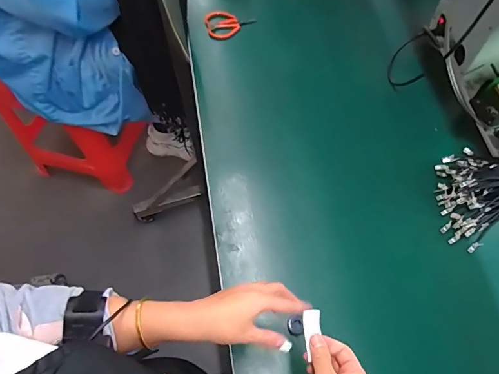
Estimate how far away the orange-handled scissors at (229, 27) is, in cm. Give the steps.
Edge pixels: (204, 22), (255, 22)
Actual size across the view ≈ 12.0 cm
Apparent size = 255 − 204 = 51 px
Focal length ≈ 370 px
Depth = focal length × actual size ÷ apparent size = 370 × 12.0 ÷ 51 = 87.1 cm
